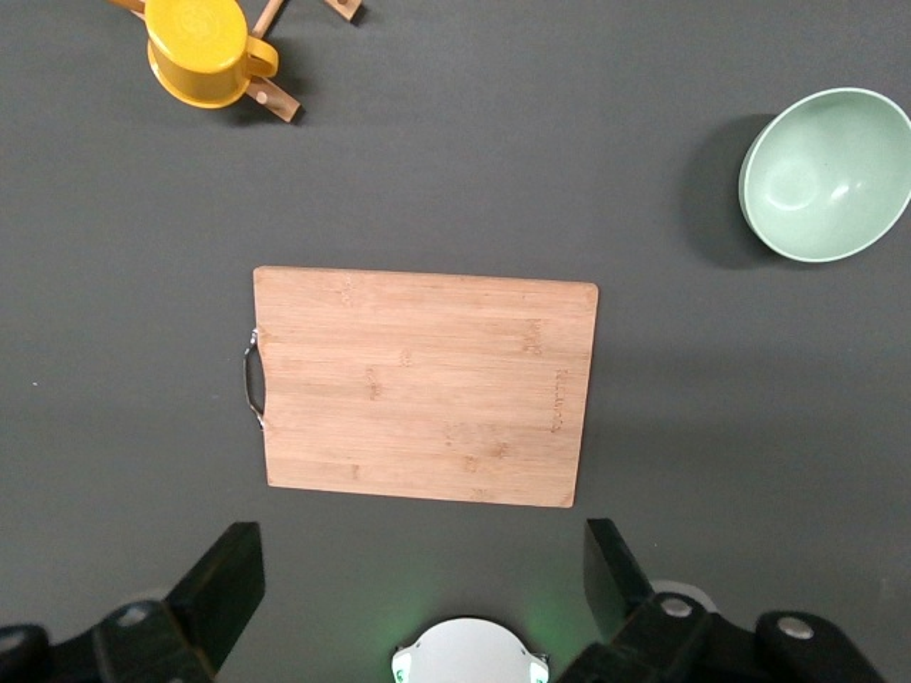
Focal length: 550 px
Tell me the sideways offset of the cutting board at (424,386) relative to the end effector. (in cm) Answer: That's 2.6cm to the left.
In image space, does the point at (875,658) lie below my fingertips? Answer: Yes.
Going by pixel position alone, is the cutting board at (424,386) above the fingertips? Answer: Yes.
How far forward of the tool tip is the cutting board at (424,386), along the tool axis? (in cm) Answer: 39.3cm ahead.
